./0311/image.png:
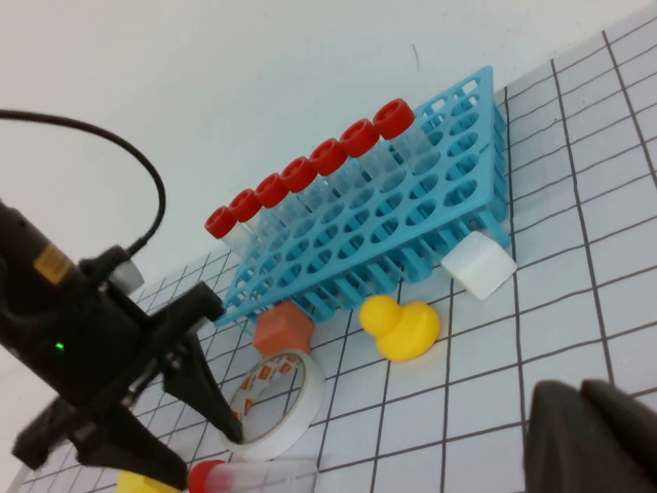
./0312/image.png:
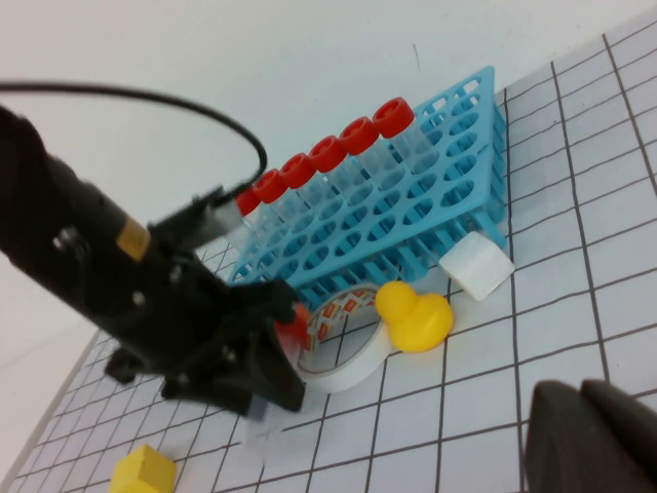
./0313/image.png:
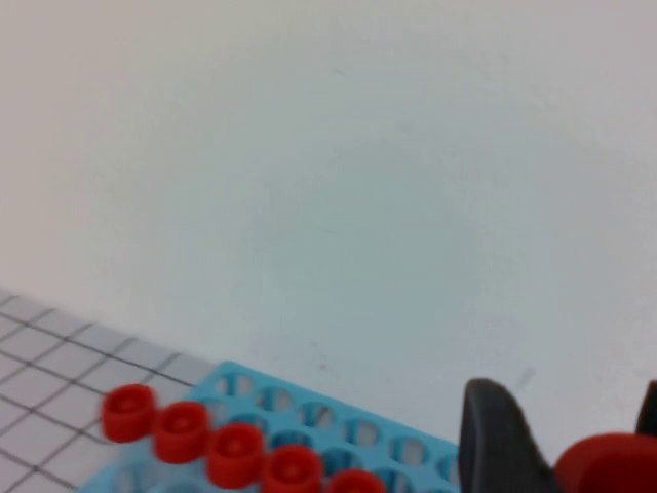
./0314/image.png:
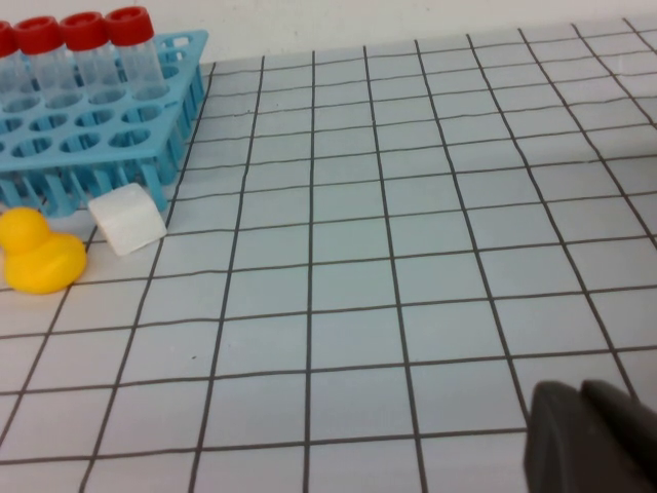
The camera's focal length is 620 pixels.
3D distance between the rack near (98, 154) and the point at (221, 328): 5.3 in
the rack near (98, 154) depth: 14.4 in
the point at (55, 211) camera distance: 15.9 in
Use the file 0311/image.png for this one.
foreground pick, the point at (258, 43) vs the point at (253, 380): The point at (253, 380)
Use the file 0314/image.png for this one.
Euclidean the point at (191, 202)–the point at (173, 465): 7.5 in
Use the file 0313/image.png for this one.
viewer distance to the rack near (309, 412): 16.0 in
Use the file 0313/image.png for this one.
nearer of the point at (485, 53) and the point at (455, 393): The point at (485, 53)
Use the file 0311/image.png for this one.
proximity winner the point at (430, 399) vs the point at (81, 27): The point at (430, 399)
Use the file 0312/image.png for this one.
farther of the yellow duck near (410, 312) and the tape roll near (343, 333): The tape roll
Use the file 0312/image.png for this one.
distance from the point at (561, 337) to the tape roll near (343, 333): 6.6 in
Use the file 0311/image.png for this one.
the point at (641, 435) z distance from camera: 3.6 in
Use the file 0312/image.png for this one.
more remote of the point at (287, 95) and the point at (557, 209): The point at (287, 95)
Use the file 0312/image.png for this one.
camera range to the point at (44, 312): 36.8 in
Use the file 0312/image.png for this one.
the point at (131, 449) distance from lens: 21.7 in
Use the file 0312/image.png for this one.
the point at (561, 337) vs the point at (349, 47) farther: The point at (349, 47)
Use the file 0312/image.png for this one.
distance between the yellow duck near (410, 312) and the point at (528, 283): 2.9 in
